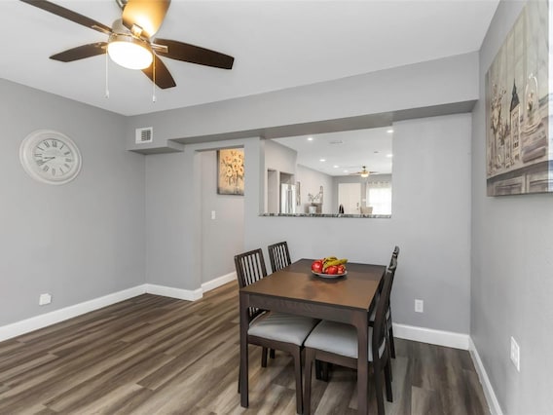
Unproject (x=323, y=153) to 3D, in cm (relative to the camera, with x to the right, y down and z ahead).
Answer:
(105, -120, 642)

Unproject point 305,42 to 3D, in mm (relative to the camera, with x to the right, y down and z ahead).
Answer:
(218, -1250, 2202)

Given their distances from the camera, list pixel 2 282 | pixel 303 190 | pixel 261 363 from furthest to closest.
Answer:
pixel 303 190 > pixel 2 282 > pixel 261 363

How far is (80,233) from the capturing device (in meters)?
3.53

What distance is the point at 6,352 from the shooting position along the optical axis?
2.63m

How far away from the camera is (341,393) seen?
1.99 meters

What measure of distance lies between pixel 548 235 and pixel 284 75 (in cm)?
233

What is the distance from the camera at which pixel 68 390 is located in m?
2.08

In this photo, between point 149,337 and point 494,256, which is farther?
point 149,337

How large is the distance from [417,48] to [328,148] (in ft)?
12.1

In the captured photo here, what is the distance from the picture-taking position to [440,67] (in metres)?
2.39

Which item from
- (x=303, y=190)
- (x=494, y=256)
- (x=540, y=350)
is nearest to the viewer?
(x=540, y=350)

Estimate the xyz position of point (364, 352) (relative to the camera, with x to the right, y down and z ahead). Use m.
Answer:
(0.48, 0.79, 1.59)

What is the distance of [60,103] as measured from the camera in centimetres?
332

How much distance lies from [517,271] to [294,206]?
16.6 feet

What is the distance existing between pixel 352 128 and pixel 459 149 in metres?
1.04

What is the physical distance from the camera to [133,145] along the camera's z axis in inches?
157

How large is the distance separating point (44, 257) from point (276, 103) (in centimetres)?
301

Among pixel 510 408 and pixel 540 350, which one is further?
pixel 510 408

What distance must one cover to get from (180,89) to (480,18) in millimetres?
2633

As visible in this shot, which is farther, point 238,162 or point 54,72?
point 238,162

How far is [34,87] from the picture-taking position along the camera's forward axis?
3066mm

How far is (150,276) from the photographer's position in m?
4.33
